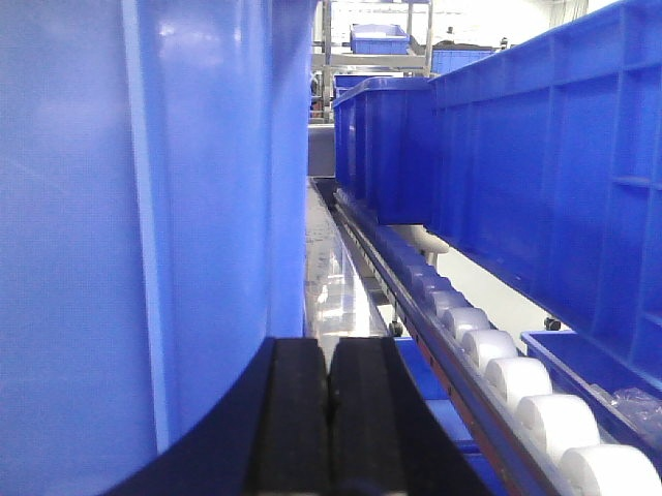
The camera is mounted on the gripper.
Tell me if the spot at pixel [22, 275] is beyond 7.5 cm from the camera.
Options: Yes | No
Yes
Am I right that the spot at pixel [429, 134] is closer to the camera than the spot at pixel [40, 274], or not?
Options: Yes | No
No
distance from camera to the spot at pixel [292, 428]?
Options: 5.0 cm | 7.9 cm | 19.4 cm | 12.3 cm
7.9 cm
